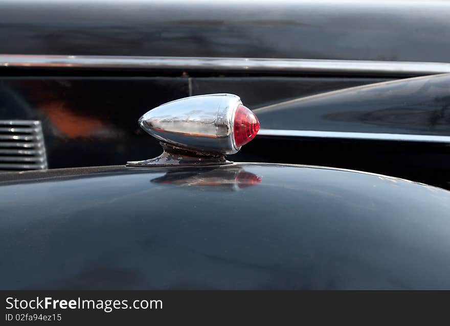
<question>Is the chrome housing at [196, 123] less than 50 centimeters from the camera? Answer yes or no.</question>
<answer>No</answer>
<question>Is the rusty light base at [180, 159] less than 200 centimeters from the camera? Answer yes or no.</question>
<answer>Yes</answer>
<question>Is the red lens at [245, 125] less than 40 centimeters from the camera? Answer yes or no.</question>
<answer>No</answer>
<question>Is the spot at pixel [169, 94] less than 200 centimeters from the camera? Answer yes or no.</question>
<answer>Yes</answer>
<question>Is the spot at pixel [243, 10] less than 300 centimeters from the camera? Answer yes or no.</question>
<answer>Yes</answer>
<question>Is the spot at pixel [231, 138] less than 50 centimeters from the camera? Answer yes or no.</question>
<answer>No</answer>
